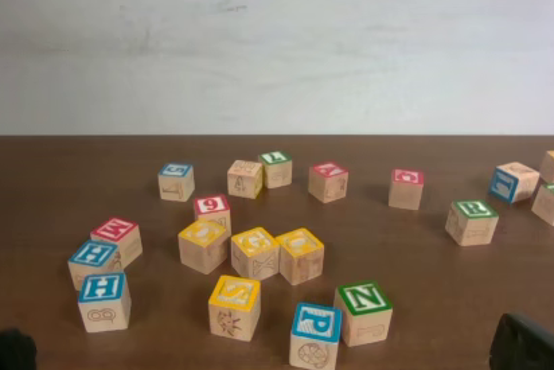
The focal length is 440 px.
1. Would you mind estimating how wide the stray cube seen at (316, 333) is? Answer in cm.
Close to 2.9cm.
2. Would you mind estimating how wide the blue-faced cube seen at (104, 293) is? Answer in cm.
Close to 3.4cm.
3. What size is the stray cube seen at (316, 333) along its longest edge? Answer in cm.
4.1cm end to end.
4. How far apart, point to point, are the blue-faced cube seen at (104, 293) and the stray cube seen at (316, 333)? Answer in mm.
Straight line: 149mm.
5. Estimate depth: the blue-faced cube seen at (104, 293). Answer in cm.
30.6cm, roughly.
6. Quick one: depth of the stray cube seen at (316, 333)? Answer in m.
It's about 0.277m away.
